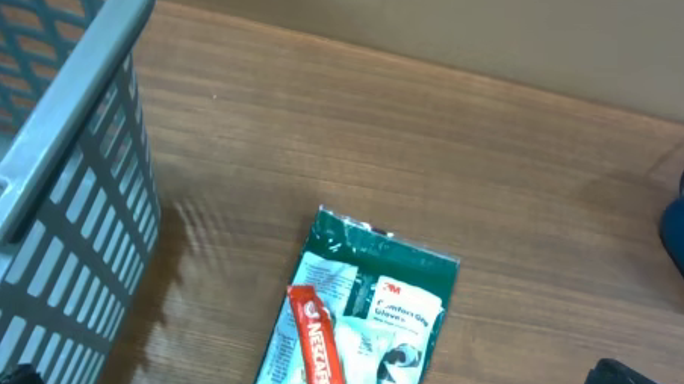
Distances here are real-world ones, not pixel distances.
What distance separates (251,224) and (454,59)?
29.1cm

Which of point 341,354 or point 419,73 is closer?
point 341,354

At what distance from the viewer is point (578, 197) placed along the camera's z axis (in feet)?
1.679

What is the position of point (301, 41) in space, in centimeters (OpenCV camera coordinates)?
(-4.5, -16.6, 55.3)

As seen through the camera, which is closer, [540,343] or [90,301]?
[90,301]

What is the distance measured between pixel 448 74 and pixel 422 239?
0.664 feet

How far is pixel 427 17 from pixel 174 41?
268mm

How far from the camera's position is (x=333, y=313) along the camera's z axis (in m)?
0.413

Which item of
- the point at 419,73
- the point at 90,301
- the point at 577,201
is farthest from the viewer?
the point at 419,73

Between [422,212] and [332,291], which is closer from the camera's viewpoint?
[332,291]

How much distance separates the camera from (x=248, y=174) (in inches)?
18.67

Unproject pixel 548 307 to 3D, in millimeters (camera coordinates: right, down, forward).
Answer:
(192, 108, 456)

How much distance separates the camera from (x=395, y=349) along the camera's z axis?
0.400 m

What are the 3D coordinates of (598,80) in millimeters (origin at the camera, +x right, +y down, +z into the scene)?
(277, -120, 543)

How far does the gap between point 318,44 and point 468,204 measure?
0.241 metres

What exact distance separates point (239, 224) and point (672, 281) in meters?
0.425

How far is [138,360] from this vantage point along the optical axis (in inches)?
15.32

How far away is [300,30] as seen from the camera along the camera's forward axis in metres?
0.559

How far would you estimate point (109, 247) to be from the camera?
0.945 feet

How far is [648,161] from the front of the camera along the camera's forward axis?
543mm

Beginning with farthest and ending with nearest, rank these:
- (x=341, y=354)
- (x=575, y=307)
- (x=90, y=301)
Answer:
(x=575, y=307), (x=341, y=354), (x=90, y=301)

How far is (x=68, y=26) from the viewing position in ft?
1.104

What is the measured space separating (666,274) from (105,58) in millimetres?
527
